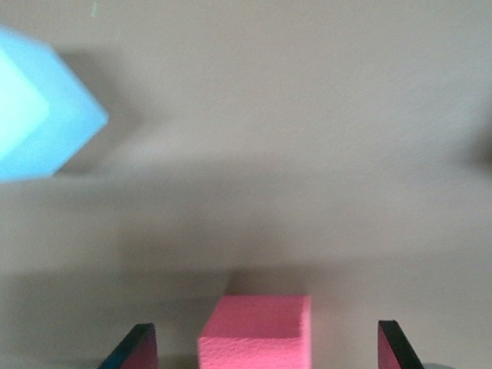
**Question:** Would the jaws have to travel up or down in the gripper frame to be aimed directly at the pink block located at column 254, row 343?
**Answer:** down

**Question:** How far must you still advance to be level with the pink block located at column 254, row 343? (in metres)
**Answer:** 0.027 m

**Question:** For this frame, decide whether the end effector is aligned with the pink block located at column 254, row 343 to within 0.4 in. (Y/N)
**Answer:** N

